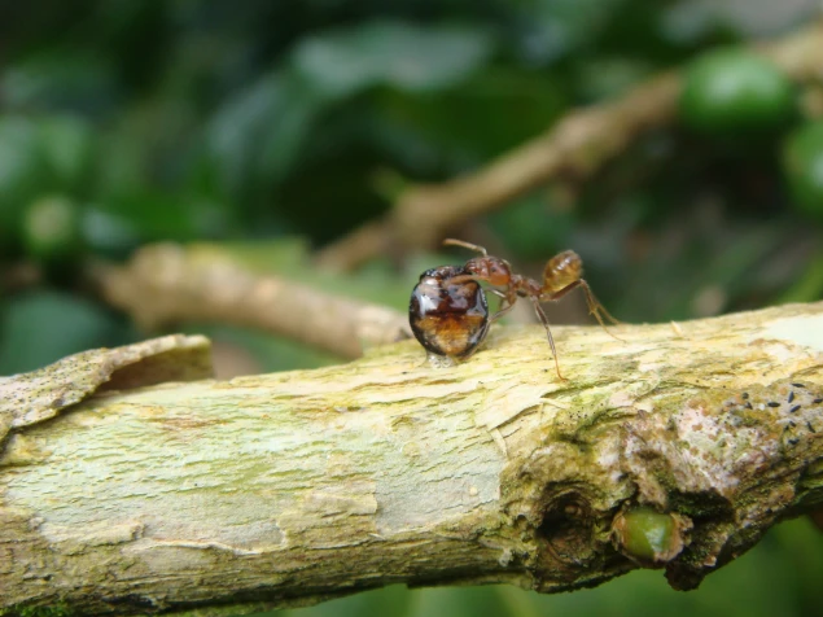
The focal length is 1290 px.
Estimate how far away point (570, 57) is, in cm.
15.1
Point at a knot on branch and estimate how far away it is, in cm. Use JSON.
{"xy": [677, 478], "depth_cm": 7.2}
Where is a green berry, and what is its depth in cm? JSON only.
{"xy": [735, 93], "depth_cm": 12.4}
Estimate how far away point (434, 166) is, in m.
0.15
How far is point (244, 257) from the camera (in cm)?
12.7
